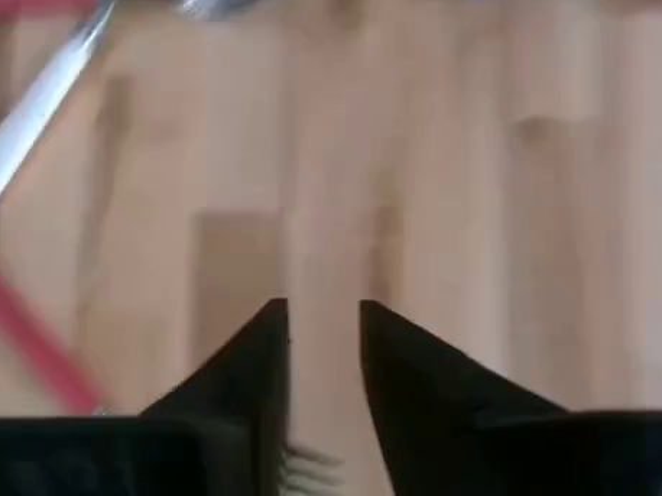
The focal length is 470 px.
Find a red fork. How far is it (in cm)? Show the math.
Pixel: (16, 330)
Opposite edges: (4, 337), (32, 315)
Size in pixels = √((32 - 4)² + (337 - 315)²) = 36 px
Physical size ≈ 1.5 cm
Distance from the camera = focal length × physical size / size in pixels = 470 × 1.5 / 36 = 19.6 cm
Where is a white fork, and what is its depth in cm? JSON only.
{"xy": [29, 113], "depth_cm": 20.6}
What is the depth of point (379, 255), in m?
0.20
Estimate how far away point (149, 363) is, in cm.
19.6
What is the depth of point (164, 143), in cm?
20.9
